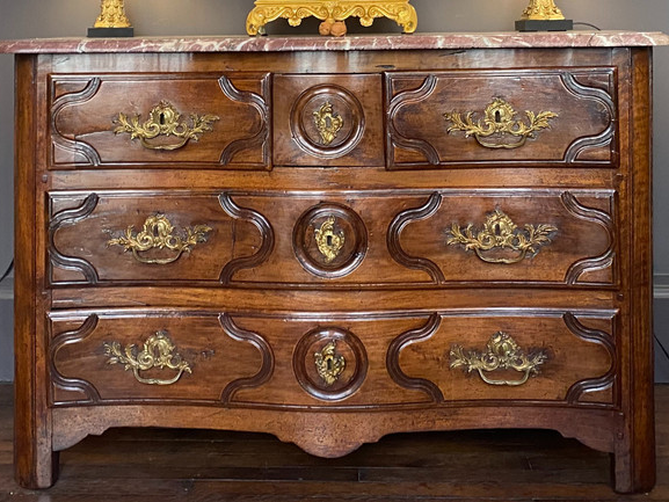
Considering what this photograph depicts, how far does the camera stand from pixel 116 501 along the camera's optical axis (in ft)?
6.18

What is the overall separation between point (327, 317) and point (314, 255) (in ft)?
0.42

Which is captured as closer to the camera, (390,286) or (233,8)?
(390,286)

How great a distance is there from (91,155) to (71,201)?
0.34ft

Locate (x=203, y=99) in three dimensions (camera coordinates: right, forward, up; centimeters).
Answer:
(-26, 182, 31)

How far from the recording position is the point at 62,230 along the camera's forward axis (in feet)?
6.11

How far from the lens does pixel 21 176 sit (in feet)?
6.11

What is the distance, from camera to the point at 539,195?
1.81m

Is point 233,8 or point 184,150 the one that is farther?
point 233,8

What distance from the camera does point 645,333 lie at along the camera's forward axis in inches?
72.2

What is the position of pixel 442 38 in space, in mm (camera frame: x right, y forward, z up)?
(210, 1752, 414)

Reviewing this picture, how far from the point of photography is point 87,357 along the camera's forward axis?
189 cm

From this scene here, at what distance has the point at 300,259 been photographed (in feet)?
6.00

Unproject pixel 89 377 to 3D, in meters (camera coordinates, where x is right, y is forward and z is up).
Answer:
(-0.52, 1.90, -0.27)

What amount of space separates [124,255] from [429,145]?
67 cm

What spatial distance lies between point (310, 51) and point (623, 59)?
62cm

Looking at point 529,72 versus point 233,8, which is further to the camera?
point 233,8

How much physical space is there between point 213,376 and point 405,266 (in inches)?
18.2

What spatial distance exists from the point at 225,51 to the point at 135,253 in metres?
0.45

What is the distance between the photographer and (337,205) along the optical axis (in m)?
1.81

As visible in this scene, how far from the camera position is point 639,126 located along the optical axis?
179 cm
